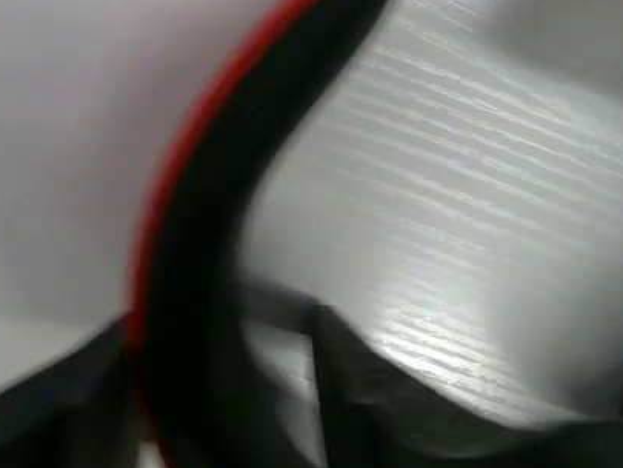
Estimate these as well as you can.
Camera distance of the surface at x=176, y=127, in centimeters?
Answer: Looks like 13.0cm.
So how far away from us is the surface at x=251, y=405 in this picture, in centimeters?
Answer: 14.1cm, roughly.
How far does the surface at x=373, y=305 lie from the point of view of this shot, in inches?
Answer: Roughly 5.8in.
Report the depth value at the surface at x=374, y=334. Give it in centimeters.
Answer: Its depth is about 14.9cm.
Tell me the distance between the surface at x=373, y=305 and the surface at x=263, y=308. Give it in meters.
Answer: About 0.027m apart.
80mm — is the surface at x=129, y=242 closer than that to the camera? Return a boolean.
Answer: false
